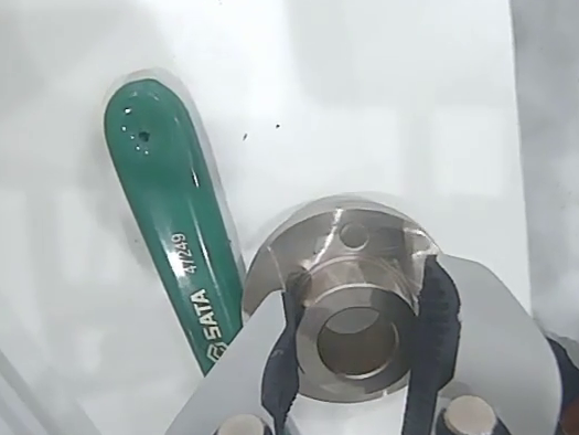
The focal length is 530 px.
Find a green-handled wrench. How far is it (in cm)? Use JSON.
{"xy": [174, 239], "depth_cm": 13.5}
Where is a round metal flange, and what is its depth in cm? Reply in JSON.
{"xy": [349, 272], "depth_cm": 12.3}
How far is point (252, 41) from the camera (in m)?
0.120
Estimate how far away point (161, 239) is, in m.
0.135
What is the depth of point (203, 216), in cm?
13.3
